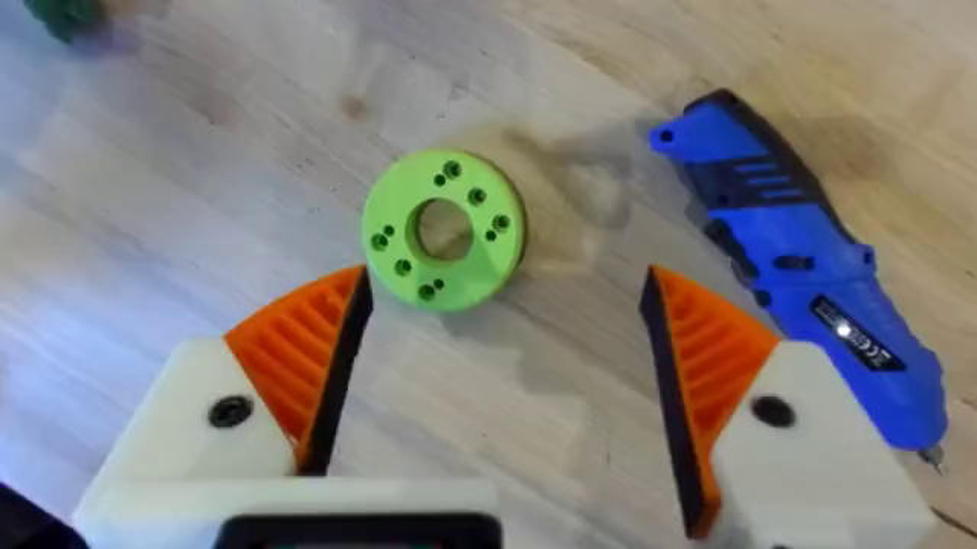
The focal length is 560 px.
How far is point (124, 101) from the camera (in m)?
0.343
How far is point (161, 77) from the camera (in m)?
0.337
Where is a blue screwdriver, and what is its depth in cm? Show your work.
Pixel: (794, 292)
Endpoints: (684, 113), (942, 434)
Apparent size = √((942 − 684)² + (434 − 113)²) = 412 px
True size ≈ 18.5 cm
Distance = focal length × true size / apparent size = 560 × 18.5 / 412 = 25.1 cm
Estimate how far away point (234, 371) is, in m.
0.127
